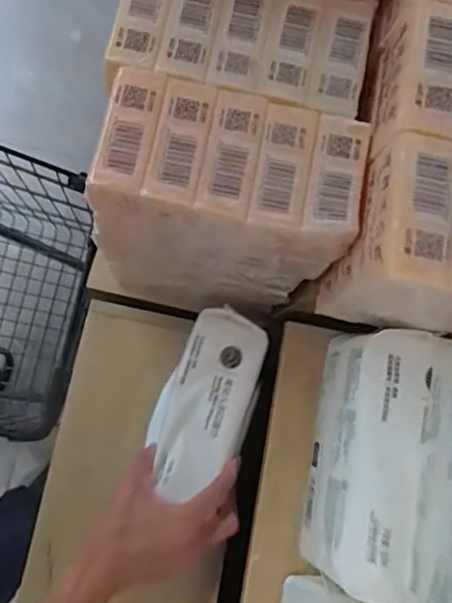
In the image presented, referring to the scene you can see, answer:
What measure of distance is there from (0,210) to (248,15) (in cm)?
66.8

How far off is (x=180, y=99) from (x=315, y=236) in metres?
0.123

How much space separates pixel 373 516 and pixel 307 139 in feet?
0.839

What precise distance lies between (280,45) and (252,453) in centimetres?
36.6

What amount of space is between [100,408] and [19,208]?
0.418 meters

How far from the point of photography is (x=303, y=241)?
1.204 feet

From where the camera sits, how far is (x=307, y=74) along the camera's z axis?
36.8cm

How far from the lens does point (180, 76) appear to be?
0.356m

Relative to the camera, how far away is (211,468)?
1.666 ft

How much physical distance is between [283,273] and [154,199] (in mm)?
143

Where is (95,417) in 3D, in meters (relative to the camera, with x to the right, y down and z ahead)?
(-0.145, 0.126, 0.624)

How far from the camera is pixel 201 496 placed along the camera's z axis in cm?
48.9

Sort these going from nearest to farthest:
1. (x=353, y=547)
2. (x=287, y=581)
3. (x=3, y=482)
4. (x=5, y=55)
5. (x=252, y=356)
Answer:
(x=353, y=547), (x=287, y=581), (x=252, y=356), (x=3, y=482), (x=5, y=55)

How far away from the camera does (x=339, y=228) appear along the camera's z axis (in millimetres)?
350

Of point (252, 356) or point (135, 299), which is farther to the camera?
point (135, 299)

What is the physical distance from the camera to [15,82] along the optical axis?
1415mm

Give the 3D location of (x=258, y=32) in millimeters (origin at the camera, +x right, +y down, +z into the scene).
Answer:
(22, -181, 366)

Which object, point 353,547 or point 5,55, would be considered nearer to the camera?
point 353,547

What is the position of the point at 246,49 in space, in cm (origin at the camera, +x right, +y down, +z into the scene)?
(1.4, -16.8, 36.3)

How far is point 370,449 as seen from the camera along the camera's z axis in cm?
41.3

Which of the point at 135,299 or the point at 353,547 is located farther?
the point at 135,299

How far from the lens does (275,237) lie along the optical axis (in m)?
0.366

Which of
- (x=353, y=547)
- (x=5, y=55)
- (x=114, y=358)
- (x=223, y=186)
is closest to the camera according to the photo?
(x=223, y=186)
